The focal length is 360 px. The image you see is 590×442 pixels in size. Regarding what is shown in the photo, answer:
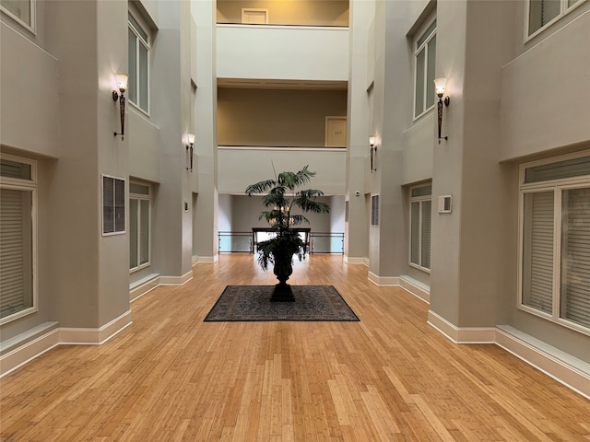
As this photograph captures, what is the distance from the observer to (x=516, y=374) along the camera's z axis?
12.1 feet

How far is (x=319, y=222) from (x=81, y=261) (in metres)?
13.9

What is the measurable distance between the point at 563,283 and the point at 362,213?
26.3 ft

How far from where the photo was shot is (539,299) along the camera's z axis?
4172 mm

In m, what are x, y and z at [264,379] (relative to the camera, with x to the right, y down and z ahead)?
(-0.30, 1.55, 3.54)

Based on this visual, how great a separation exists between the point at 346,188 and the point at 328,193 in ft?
2.45

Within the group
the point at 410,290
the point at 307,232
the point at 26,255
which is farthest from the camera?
the point at 307,232

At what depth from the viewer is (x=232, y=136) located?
48.6 feet

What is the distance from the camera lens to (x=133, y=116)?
6648 millimetres

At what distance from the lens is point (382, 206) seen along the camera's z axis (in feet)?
27.3

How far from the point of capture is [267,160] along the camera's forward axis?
1299 cm

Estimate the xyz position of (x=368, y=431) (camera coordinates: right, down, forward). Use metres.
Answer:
(0.55, 1.57, 2.71)

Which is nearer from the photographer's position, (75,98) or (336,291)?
(75,98)

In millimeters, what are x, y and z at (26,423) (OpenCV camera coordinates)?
(-2057, 1549, 2785)

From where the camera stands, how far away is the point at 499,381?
354 cm

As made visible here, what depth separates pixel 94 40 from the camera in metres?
4.35

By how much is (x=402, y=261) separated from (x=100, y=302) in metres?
6.23

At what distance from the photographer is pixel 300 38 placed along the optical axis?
12.7 metres

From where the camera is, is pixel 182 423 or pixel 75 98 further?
pixel 75 98

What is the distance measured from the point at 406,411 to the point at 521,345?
1.97 m

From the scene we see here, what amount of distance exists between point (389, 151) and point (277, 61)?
21.8 ft

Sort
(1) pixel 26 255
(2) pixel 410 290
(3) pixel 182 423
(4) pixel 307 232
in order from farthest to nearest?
(4) pixel 307 232 > (2) pixel 410 290 > (1) pixel 26 255 > (3) pixel 182 423
